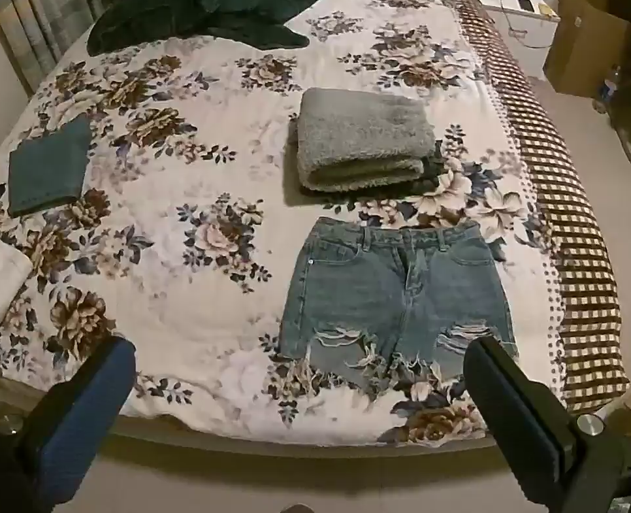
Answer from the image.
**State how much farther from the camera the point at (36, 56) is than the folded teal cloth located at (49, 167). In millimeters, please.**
340

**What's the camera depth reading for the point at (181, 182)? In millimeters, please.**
941

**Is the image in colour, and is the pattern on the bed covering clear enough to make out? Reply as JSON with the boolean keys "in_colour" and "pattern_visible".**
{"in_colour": true, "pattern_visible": true}

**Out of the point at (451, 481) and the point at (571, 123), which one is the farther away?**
point at (571, 123)

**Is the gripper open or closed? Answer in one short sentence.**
The gripper is open.

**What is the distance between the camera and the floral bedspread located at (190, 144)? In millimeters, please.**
1005

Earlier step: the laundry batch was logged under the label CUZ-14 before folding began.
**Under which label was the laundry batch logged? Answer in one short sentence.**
The laundry batch was logged under the label CUZ-14.

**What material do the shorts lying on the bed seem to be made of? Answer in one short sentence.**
The shorts seem to be made of denim.

